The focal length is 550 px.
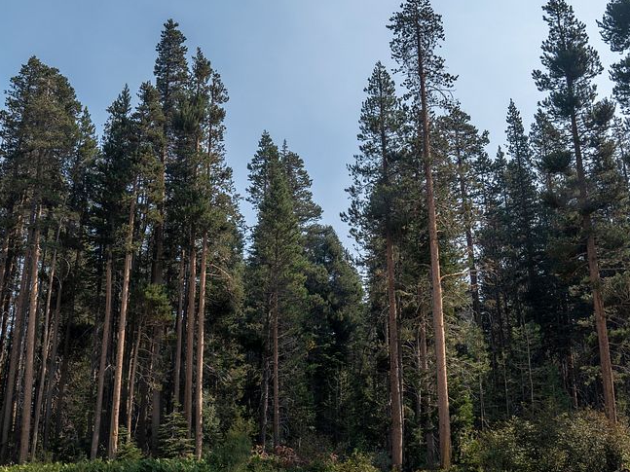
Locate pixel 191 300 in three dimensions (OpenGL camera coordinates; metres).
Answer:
(-5.91, -3.06, -26.46)

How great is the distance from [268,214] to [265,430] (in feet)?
45.2

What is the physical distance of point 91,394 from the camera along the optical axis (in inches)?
1425

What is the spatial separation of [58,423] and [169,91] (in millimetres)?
20081

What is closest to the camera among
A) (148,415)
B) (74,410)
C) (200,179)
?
(200,179)

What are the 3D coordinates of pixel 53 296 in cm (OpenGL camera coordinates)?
(-1608, -369, -3393)

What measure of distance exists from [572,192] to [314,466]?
1467cm

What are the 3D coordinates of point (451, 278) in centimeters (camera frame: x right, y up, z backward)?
(590, -185, -2401)

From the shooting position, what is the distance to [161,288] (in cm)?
2683

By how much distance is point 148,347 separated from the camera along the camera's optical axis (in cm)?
3280

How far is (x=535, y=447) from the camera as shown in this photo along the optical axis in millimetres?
15102

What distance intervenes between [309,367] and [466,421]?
1434 centimetres

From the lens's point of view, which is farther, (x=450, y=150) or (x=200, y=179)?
(x=200, y=179)

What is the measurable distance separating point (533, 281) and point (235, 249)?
75.3ft

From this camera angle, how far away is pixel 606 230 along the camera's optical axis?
71.2 feet

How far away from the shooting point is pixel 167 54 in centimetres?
3112

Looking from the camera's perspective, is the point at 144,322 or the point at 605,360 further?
the point at 144,322

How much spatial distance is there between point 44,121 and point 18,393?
16.4 meters

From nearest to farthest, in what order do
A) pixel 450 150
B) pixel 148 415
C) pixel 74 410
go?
pixel 450 150 → pixel 148 415 → pixel 74 410

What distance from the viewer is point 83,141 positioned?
29210mm

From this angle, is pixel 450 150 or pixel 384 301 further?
pixel 384 301

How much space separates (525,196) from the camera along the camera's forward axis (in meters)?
44.0

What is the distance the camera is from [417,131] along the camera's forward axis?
22318 mm
